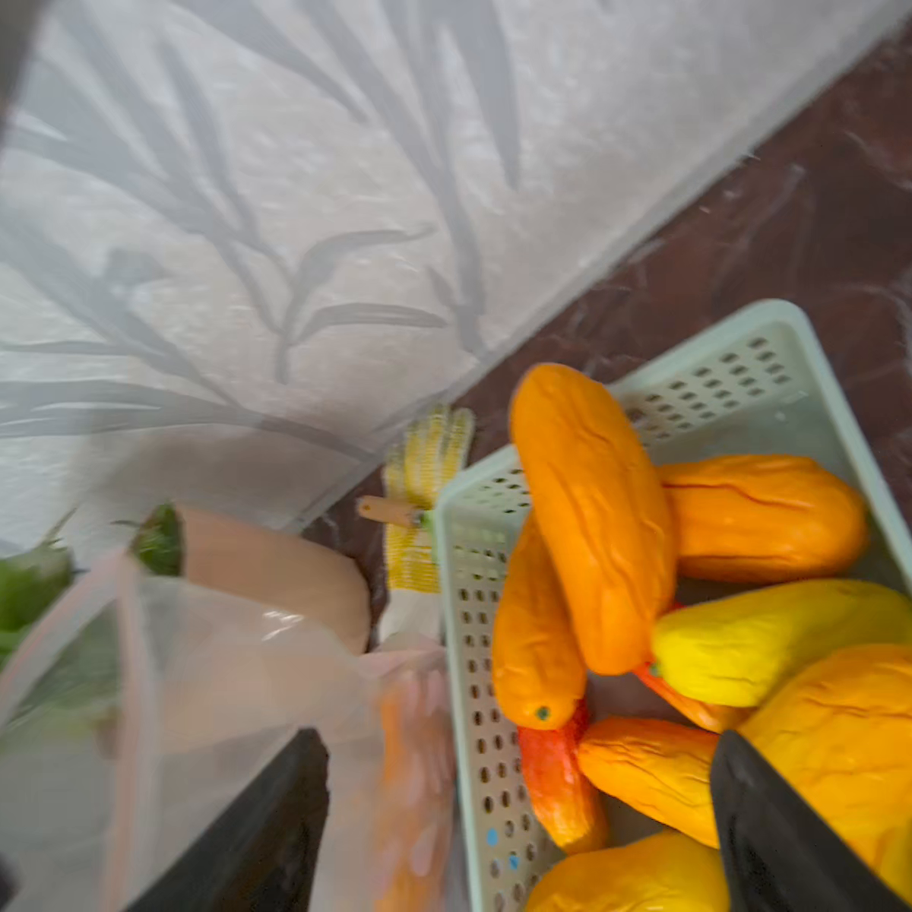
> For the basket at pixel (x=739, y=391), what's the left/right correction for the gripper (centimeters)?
13.1 centimeters right
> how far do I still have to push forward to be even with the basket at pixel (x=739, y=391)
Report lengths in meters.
0.225 meters
